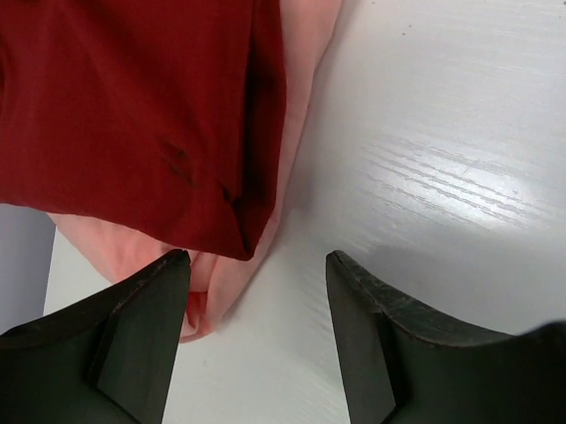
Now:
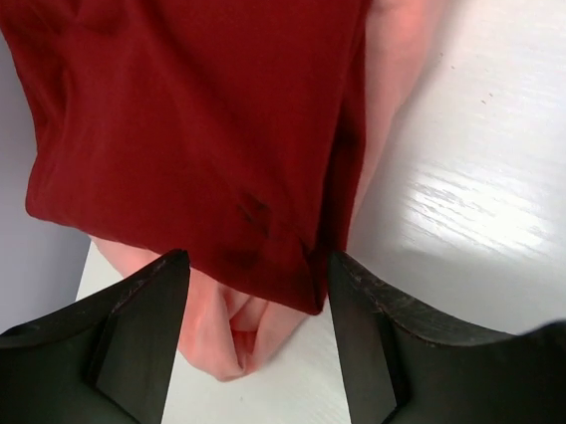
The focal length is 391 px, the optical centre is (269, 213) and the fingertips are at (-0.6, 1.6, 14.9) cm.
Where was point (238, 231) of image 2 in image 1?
[167, 185]
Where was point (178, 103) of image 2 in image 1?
[95, 59]
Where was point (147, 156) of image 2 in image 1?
[75, 119]
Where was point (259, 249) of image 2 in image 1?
[187, 200]
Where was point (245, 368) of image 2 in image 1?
[198, 328]
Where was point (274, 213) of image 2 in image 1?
[193, 159]
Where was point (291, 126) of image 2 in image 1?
[200, 69]
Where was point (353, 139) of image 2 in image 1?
[272, 81]
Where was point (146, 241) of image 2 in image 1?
[83, 205]
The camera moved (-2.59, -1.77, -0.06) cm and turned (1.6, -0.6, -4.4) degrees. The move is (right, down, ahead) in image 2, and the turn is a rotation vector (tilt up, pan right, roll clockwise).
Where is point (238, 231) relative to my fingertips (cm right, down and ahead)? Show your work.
Same point in image 1: (167, 185)
Lens distortion: small
Without the rotation = (167, 185) rotated by (-1.6, 0.6, 4.4) degrees = (174, 188)
Shift in x = 174 − 238 = -64 px
Pixels from centre = 174 − 269 = -95 px
Depth = (focal length × move right − pixels from centre × move ahead) ÷ shift = (391 × (-2.59) − (-95) × (-0.06)) ÷ (-64) = (-1012.69 − 5.7) ÷ (-64) = -1018.39 ÷ (-64) = 15.9 cm
Right of the camera = (x − centre x) × depth ÷ focal length = (238 − 269) × 15.9 ÷ 391 = -1.3 cm
Down from the camera = (y − centre y) × depth ÷ focal length = (231 − 213) × 15.9 ÷ 391 = 0.7 cm
Offset = (right, down, depth) − fingertips = (-1.3, 0.7, 15.9) − (-0.6, 1.6, 14.9) = (-0.7, -0.9, 1.0) cm
If I closed now, would that point be between the fingertips? maybe
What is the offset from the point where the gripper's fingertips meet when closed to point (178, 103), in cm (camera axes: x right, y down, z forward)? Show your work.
Same point in image 1: (95, 59)
Lens distortion: small
Without the rotation = (95, 59) rotated by (-1.6, 0.6, 4.4) degrees = (113, 60)
Shift in x = 113 − 178 = -65 px
Pixels from centre = 113 − 269 = -156 px
Depth = (focal length × move right − pixels from centre × move ahead) ÷ shift = (391 × (-2.59) − (-156) × (-0.06)) ÷ (-65) = (-1012.69 − 9.36) ÷ (-65) = -1022.05 ÷ (-65) = 15.7 cm
Right of the camera = (x − centre x) × depth ÷ focal length = (178 − 269) × 15.7 ÷ 391 = -3.7 cm
Down from the camera = (y − centre y) × depth ÷ focal length = (103 − 213) × 15.7 ÷ 391 = -4.4 cm
Offset = (right, down, depth) − fingertips = (-3.7, -4.4, 15.7) − (-0.6, 1.6, 14.9) = (-3.1, -6.0, 0.8) cm
If I closed now, would that point be between the fingertips? no
